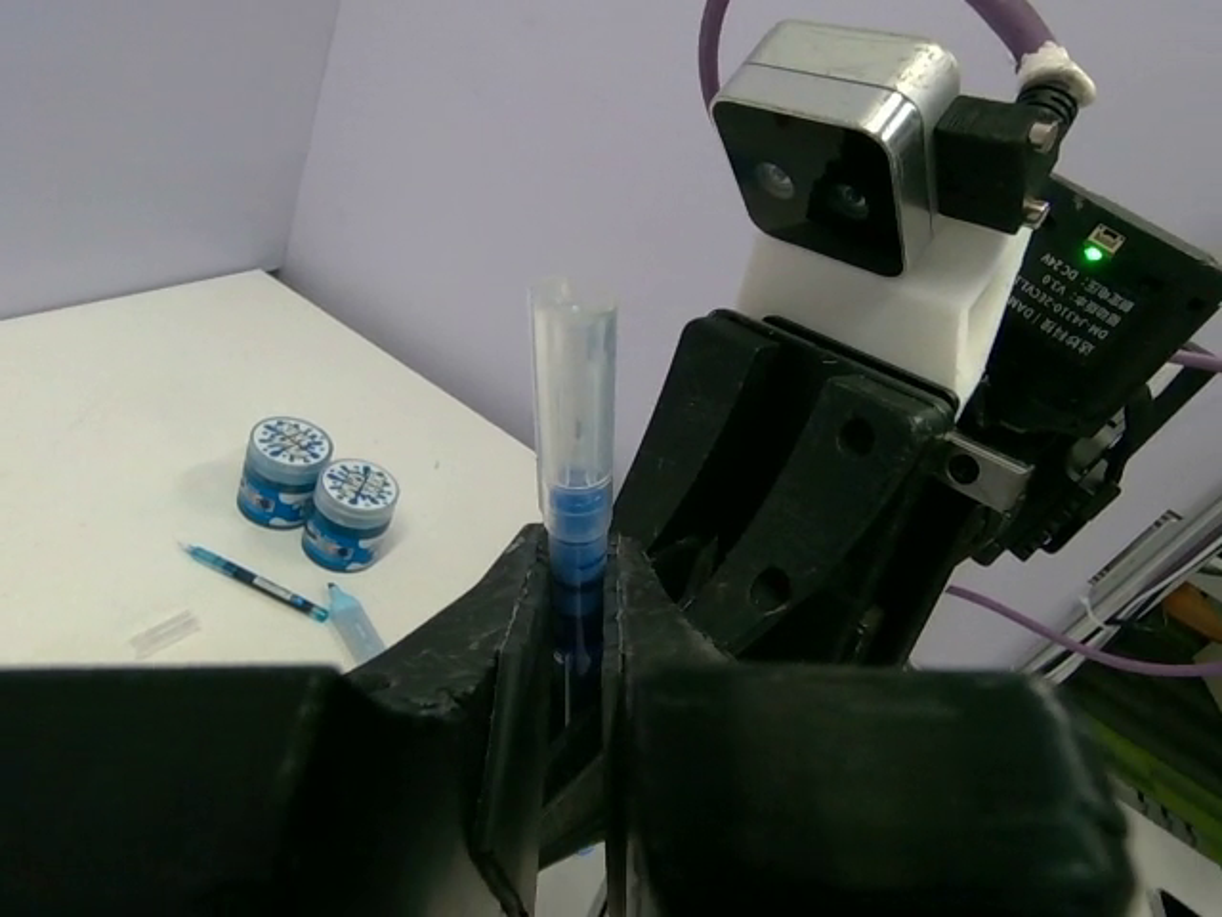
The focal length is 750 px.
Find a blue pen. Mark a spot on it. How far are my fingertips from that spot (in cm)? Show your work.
Where the fingertips would meet: at (580, 549), depth ≈ 14.9 cm
Blue pen: at (575, 325), depth ≈ 9.8 cm
Forward = object depth - fingertip depth = 9.8 - 14.9 = -5.1 cm
Right of the fingertips ≈ 0.1 cm
Down from the fingertips ≈ -3.5 cm
Total distance = √(forward² + right² + down²) = √((-5.1)² + 0.1² + (-3.5)²) = 6.2 cm
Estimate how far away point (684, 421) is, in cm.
16.5
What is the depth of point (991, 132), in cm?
12.8
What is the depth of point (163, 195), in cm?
74.3
